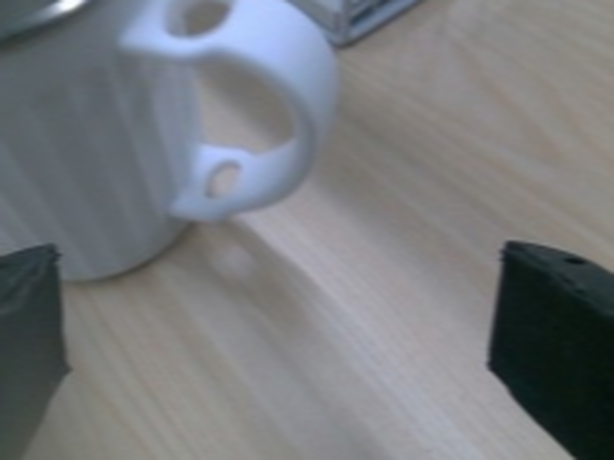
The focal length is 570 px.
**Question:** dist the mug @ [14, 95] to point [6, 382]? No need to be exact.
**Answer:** 0.06 metres

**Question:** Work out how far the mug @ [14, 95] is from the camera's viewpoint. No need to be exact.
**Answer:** 0.10 metres

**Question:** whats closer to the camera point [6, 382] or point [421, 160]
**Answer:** point [6, 382]

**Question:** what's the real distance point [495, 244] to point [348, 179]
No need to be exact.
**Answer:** 0.05 metres

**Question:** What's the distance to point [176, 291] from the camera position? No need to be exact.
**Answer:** 0.18 metres

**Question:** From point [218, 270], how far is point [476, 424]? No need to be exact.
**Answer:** 0.09 metres

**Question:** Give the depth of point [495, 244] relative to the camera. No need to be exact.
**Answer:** 0.19 metres

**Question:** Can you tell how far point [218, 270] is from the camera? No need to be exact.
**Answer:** 0.18 metres

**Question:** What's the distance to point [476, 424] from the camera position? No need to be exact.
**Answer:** 0.16 metres

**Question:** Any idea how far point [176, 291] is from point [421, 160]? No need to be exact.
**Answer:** 0.10 metres

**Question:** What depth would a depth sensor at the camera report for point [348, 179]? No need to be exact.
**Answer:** 0.20 metres

